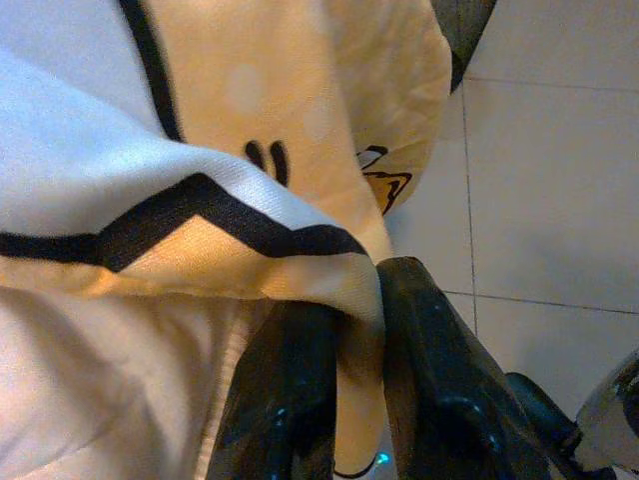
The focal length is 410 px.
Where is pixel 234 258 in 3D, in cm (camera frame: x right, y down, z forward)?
(-1.3, 0.3, 6.3)

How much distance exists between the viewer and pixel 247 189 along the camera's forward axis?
6.4 centimetres

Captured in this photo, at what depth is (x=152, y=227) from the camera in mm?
61

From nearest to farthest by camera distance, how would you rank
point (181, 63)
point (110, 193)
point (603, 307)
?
point (110, 193) → point (181, 63) → point (603, 307)

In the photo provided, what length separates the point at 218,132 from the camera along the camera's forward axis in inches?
4.08

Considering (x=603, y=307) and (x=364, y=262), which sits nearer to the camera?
(x=364, y=262)

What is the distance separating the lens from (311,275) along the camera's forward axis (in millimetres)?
68

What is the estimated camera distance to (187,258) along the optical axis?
0.06 meters

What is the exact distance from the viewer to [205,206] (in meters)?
0.06

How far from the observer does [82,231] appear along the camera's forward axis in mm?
61

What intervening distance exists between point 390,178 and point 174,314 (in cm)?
30.4

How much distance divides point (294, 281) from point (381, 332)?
21 millimetres

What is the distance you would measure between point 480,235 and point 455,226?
0.155 ft

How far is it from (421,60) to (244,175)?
243 millimetres

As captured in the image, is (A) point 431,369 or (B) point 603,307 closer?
(A) point 431,369

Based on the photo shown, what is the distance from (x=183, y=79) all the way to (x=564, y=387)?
704mm

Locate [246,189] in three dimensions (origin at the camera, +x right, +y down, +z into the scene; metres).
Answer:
(-0.012, -0.008, 0.064)

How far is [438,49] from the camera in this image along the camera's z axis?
0.27 m

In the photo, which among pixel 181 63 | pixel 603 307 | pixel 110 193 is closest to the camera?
pixel 110 193

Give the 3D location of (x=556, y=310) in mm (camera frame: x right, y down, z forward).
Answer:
(389, 114, 675)

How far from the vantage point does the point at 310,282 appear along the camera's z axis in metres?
0.07

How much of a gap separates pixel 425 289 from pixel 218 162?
0.144 feet
